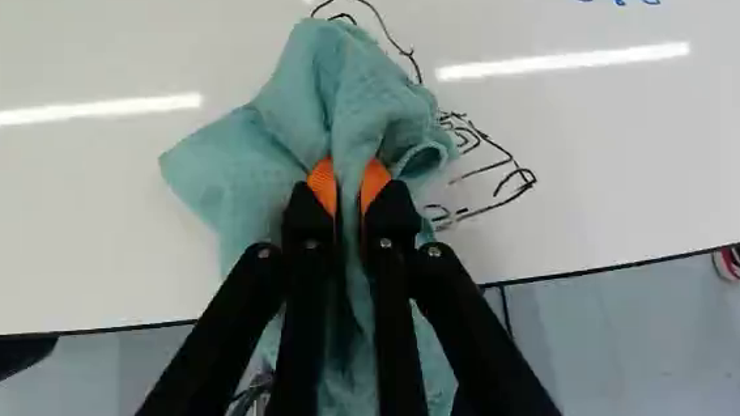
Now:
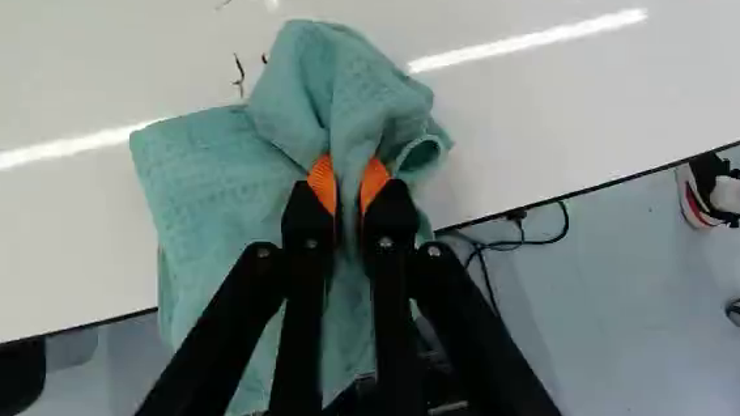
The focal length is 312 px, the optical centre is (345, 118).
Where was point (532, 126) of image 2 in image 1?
[648, 179]
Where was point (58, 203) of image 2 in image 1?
[139, 194]
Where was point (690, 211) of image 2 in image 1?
[723, 264]
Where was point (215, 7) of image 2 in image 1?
[310, 8]
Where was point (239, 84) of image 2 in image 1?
hidden
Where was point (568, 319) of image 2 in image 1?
[583, 359]
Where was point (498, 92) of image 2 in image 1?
[612, 137]
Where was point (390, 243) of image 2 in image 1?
on the gripper
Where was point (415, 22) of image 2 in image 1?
[523, 50]
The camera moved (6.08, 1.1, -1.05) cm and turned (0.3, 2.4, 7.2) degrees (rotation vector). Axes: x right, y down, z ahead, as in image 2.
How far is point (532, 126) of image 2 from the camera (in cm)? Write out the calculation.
In image 1: (648, 179)
Lens distortion: small
With the camera's turn undone = (648, 179) rotated by (-0.3, -2.4, -7.2) degrees = (629, 142)
Disparity in x = 629 - 532 = 97 px
Pixels from centre = 629 - 345 = 284 px
Depth = (focal length * move right - pixels from centre * move ahead) / disparity = (312 * 6.08 - 284 * (-1.05)) / 97 = (1896.96 - (-298.2)) / 97 = 2195.16 / 97 = 22.6 cm
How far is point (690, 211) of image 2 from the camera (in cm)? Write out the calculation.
In image 1: (723, 264)
Lens distortion: too large to triangulate
Estimated depth ~ 86.2 cm
